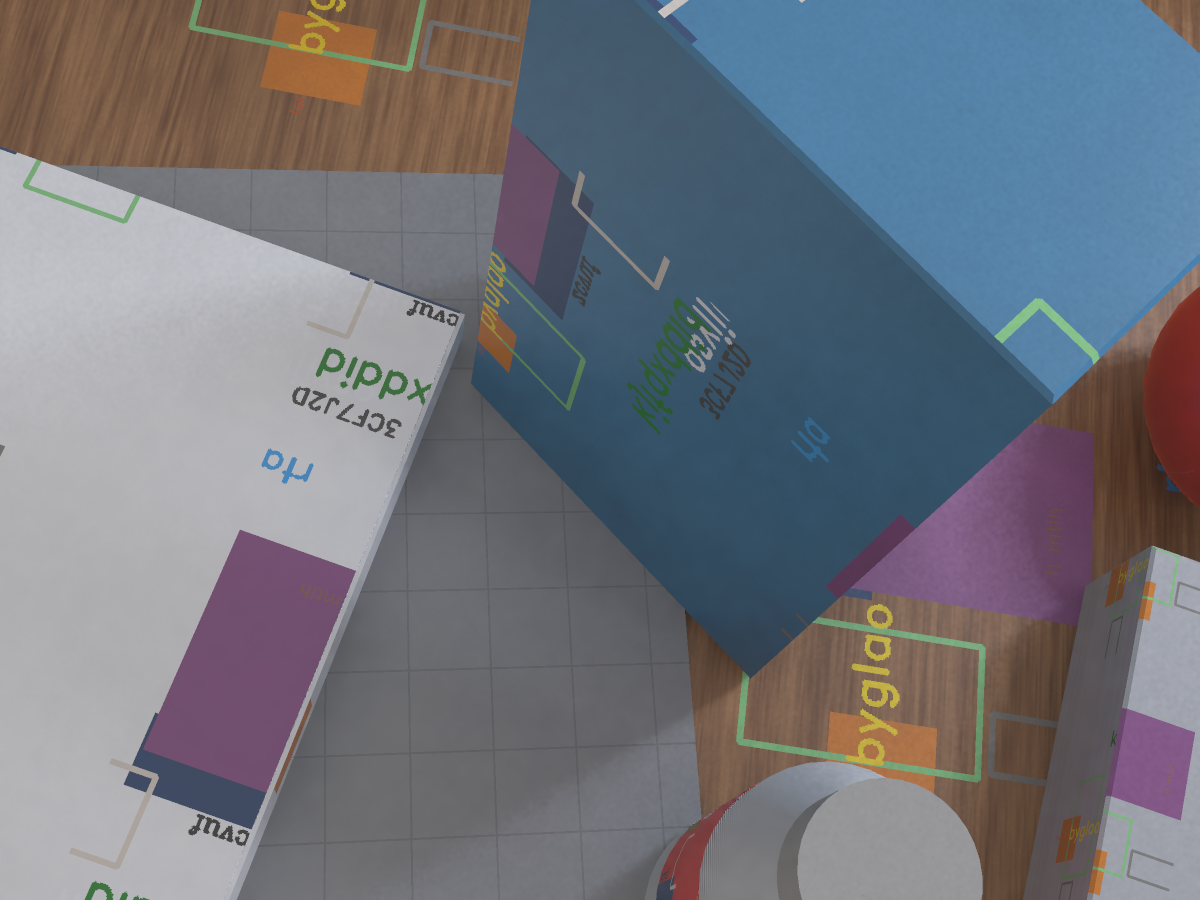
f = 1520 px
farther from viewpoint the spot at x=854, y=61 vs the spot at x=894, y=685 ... The spot at x=894, y=685.
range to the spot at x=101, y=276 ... 34.6 cm.
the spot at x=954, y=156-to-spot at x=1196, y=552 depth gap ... 17.5 cm.
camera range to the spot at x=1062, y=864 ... 32.8 cm.
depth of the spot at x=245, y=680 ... 31.9 cm.
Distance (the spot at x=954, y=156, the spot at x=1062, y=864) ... 18.5 cm.
